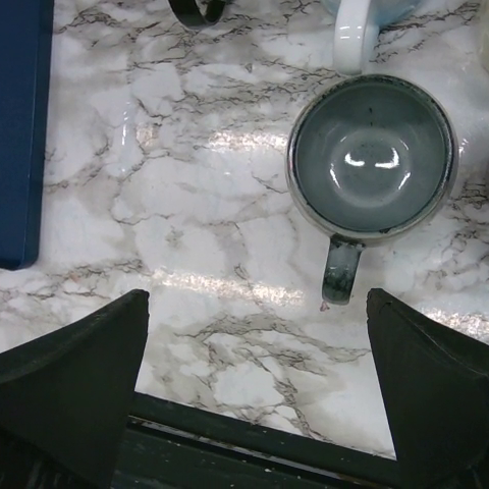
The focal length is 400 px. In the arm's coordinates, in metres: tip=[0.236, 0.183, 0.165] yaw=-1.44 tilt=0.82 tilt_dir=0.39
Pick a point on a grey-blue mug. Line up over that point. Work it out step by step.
Grey-blue mug: pixel (372, 153)
Where the gripper would land: (317, 256)
Error right in the image ≈ 0.039 m
Error up in the image ≈ 0.072 m
Image right, in the arm's axes = (cos(yaw), sin(yaw)) = (cos(-1.44), sin(-1.44)) = (0.130, -0.991)
Image up, in the arm's axes = (-sin(yaw), cos(yaw)) = (0.991, 0.130)
Move = error right × image right + error up × image up = 0.039 × (0.130, -0.991) + 0.072 × (0.991, 0.130) = (0.076, -0.029) m
Target = tip + move = (0.236, 0.183) + (0.076, -0.029) = (0.312, 0.154) m
Length of the move = √(0.076² + (-0.029)²) = 0.081 m
Lined up before the move (within 0.02 m)? 0.081 ≥ 0.02, so no
